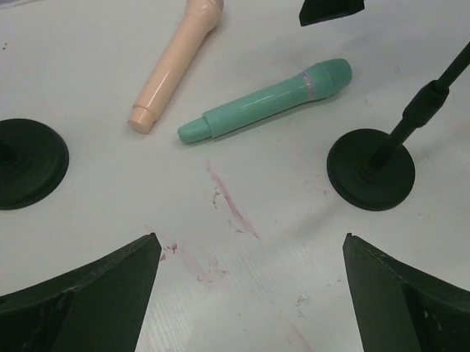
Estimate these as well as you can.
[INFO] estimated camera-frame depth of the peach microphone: 430 millimeters
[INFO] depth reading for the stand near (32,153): 358 millimeters
